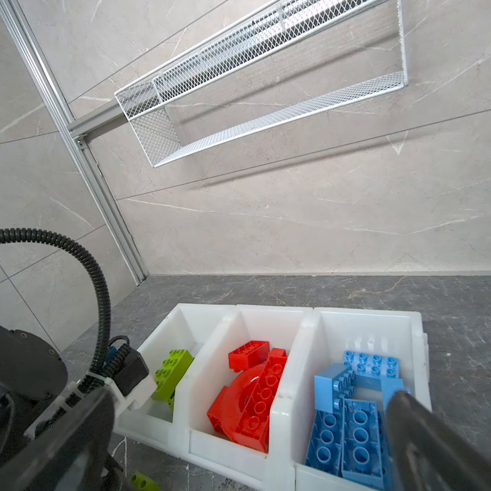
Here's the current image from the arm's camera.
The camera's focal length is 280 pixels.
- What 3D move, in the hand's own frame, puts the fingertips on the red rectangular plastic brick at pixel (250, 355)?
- right: 0.2 cm, then down: 20.3 cm, then forward: 20.5 cm
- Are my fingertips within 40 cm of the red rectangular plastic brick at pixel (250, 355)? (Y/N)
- Y
